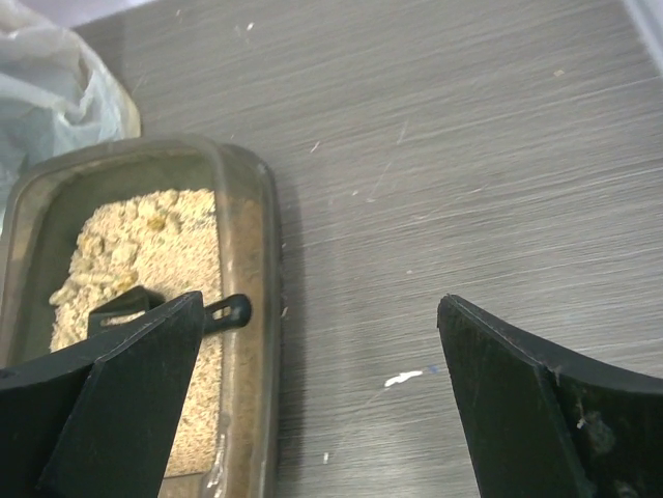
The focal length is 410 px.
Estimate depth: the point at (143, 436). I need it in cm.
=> The point at (143, 436) sits about 10.2 centimeters away.
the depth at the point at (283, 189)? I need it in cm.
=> I'd estimate 42.2 centimeters.
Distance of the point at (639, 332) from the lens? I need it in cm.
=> Around 30.8 centimeters.
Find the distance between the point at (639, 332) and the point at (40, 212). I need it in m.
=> They're about 0.532 meters apart.
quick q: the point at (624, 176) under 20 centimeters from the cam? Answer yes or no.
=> no
